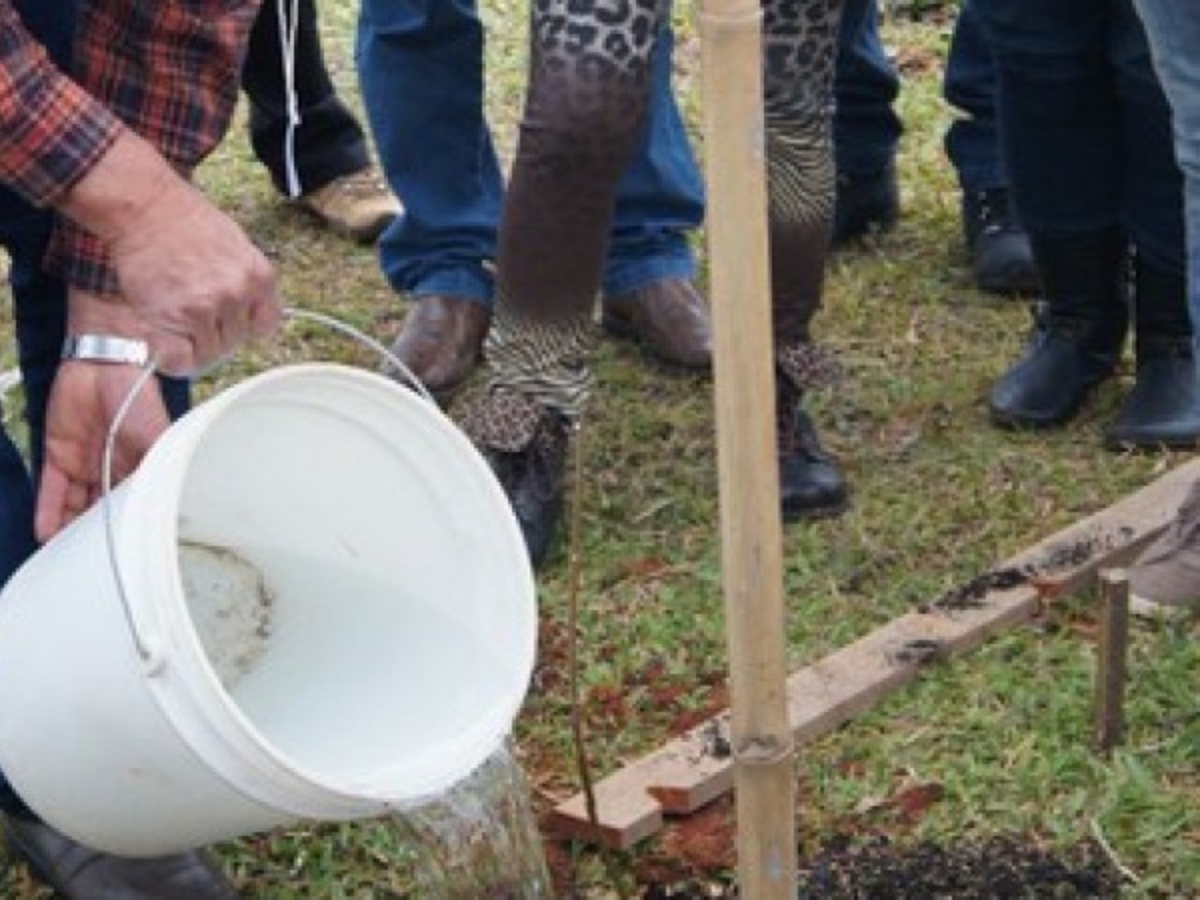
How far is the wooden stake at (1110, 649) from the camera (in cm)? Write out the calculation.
Edges: (1117, 568), (1108, 750)
True span ≈ 20.7 cm
Span in the image = √((1117 - 1108)² + (750 - 568)²) = 182 px
Focal length ≈ 2610 px
Distance = focal length · true span / span in the image = 2610 · 20.7 / 182 = 296.9 cm
